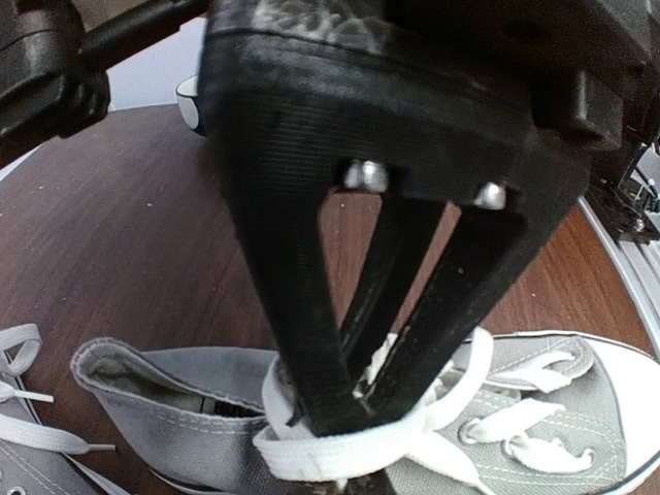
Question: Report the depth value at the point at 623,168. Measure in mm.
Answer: 259mm

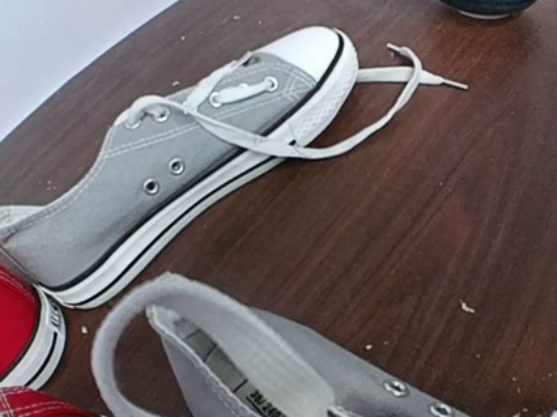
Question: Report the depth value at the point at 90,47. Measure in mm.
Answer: 469mm

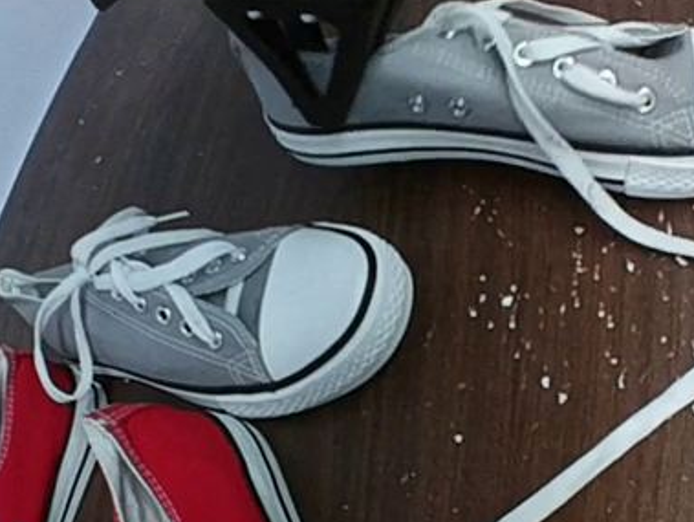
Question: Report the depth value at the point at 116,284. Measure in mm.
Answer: 288mm

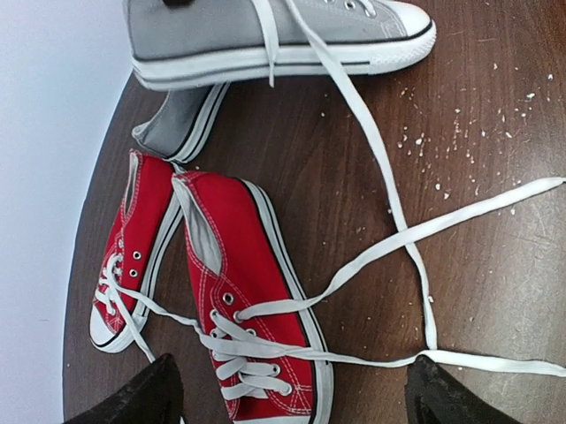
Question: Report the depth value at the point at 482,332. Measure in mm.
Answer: 169mm

